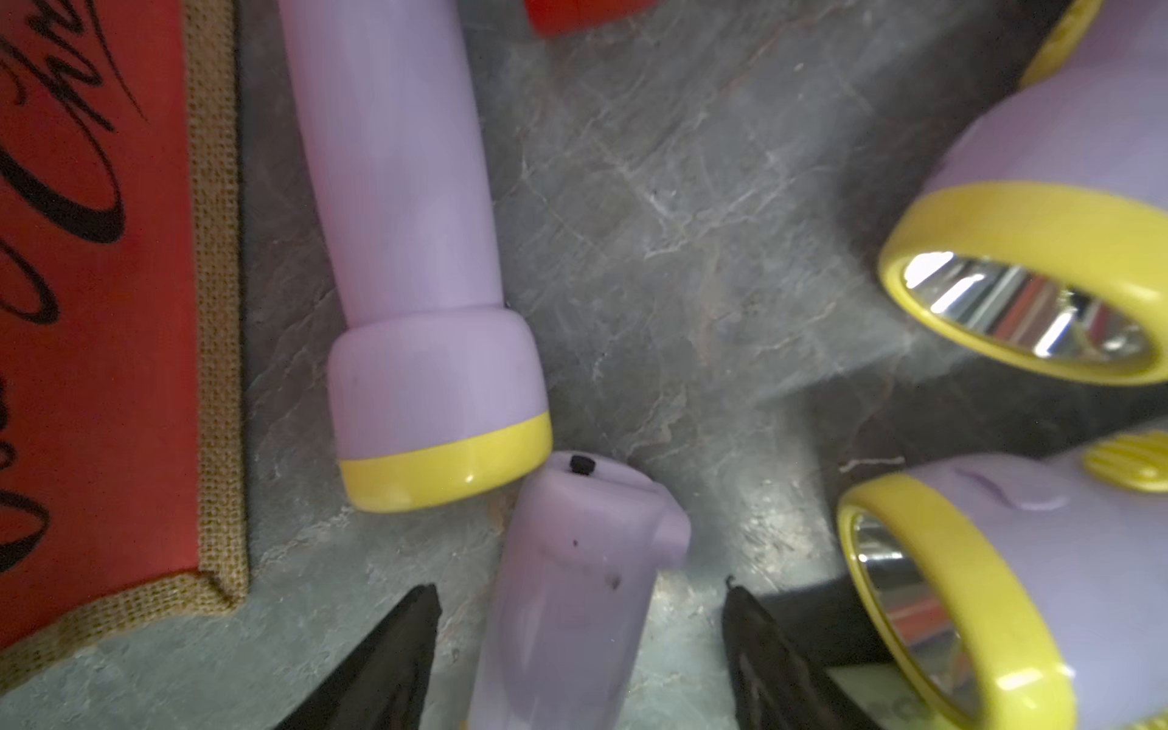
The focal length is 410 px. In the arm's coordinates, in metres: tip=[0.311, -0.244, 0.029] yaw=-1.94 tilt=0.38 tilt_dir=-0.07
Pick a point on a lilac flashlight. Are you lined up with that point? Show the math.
Lilac flashlight: pixel (569, 600)
Going straight down, the gripper lands at: (580, 599)
Gap right in the image ≈ -0.002 m
Gap up in the image ≈ 0.007 m
Image right, in the arm's axes = (cos(yaw), sin(yaw)) = (cos(-1.94), sin(-1.94)) = (-0.361, -0.933)
Image up, in the arm's axes = (-sin(yaw), cos(yaw)) = (0.933, -0.361)
Move = gap right × image right + gap up × image up = -0.002 × (-0.361, -0.933) + 0.007 × (0.933, -0.361) = (0.007, -0.001) m
Goal = tip + move = (0.311, -0.244) + (0.007, -0.001) = (0.318, -0.245) m
Distance to move = √(0.007² + (-0.001)²) = 0.007 m
Lined up (within 0.02 m)? 0.007 < 0.02, so yes
